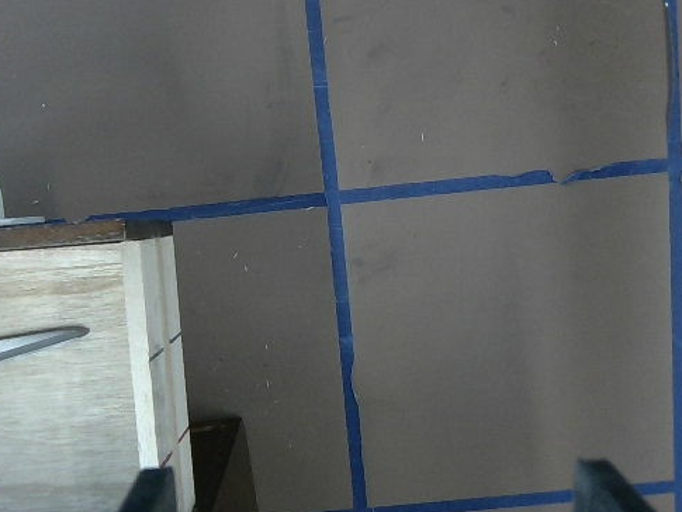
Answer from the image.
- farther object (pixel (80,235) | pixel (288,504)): pixel (288,504)
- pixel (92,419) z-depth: 353 millimeters
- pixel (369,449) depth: 489 millimeters
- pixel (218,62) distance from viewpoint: 441 millimeters
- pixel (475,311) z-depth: 473 millimeters
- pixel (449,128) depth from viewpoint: 451 millimeters
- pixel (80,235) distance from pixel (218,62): 206 millimeters
